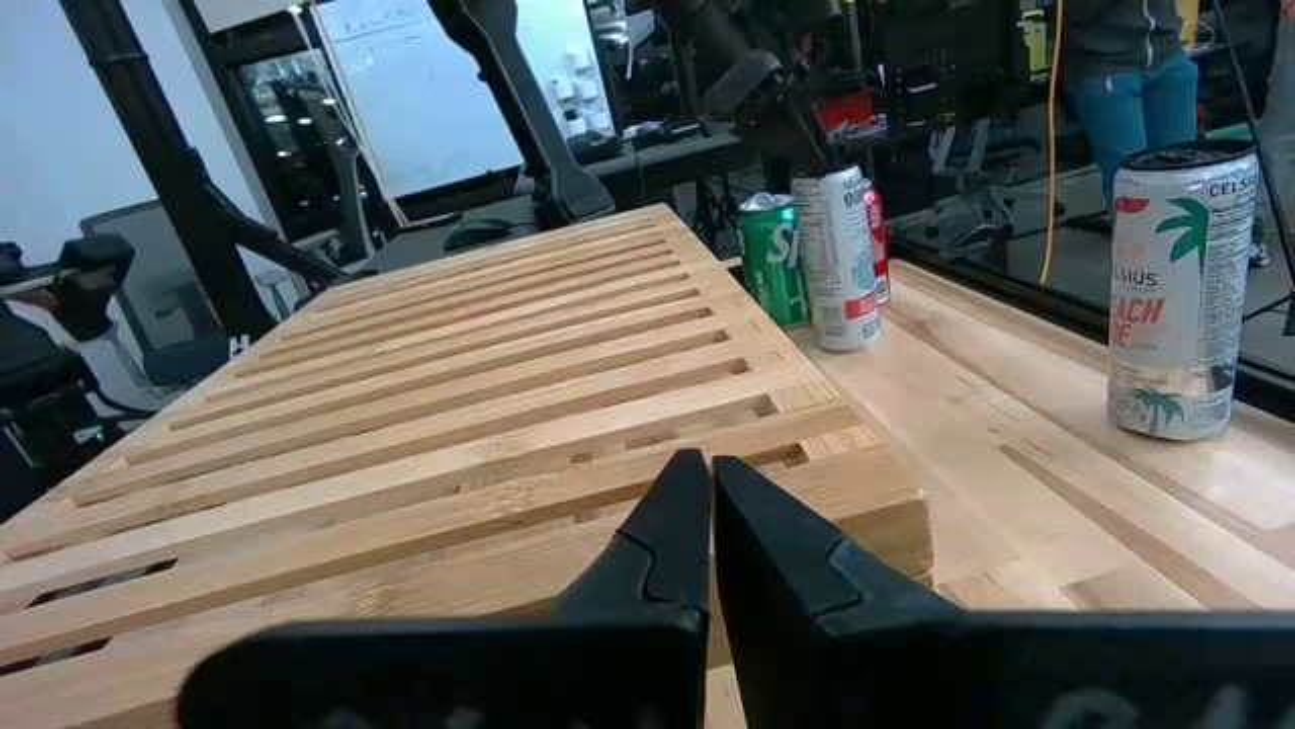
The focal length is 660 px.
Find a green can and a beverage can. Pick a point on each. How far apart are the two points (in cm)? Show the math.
Green can: at (765, 221), depth ≈ 60.9 cm
Beverage can: at (1184, 183), depth ≈ 31.4 cm
Difference across the image ≈ 16.2 cm
Depth difference = 60.9 - 31.4 = 29.5 cm
Total distance = √(difference across the image² + depth difference²) = √(16.2² + 29.5²) = 33.7 cm
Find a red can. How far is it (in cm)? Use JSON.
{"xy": [883, 280], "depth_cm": 60.4}
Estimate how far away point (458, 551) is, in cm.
13.4
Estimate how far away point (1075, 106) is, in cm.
231.0
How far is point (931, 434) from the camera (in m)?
0.430
